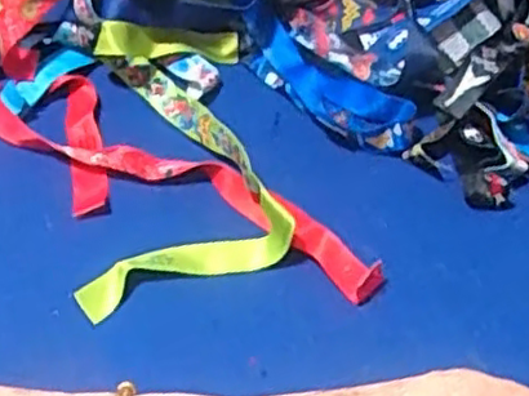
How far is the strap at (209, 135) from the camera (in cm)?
46.0
